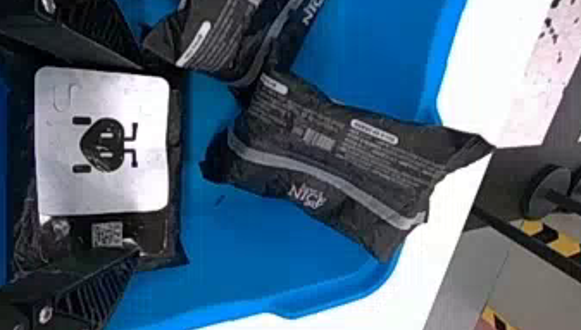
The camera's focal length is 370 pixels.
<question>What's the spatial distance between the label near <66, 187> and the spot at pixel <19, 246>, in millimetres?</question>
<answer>About 35 mm</answer>
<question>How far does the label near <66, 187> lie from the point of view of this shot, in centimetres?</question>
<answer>About 16.1 cm</answer>
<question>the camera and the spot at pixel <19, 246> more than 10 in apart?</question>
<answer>No</answer>
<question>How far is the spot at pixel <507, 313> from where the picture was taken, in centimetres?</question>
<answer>About 226.7 cm</answer>
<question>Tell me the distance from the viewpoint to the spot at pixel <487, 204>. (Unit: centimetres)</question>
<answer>About 191.0 cm</answer>
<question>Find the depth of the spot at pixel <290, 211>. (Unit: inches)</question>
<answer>About 10.6 in</answer>
